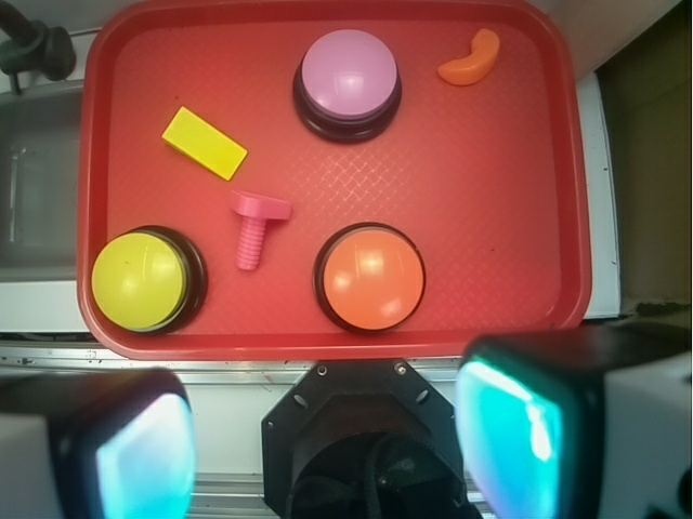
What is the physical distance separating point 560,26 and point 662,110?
0.371 feet

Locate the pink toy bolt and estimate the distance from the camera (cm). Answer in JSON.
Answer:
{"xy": [255, 227], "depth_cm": 26.6}

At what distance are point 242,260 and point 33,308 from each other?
0.211 metres

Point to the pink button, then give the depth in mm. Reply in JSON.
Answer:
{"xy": [349, 72], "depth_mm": 264}

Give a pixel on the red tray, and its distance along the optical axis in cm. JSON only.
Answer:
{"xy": [540, 162], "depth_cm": 30.2}

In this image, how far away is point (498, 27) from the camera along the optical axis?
0.302m

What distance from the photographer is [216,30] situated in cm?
30.4

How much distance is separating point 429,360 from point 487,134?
0.199 meters

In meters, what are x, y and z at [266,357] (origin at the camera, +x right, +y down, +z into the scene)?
(-0.049, 0.073, 0.279)

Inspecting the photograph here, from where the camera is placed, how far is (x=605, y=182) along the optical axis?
314 millimetres

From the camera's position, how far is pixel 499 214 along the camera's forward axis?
298 mm

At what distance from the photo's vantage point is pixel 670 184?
0.253 metres

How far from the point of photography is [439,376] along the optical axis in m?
0.292

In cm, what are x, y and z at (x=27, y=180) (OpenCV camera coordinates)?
(-28.6, -8.1, 31.6)

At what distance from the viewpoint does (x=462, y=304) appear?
0.962ft

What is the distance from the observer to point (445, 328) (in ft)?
0.958

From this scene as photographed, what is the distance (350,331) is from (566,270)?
0.623ft
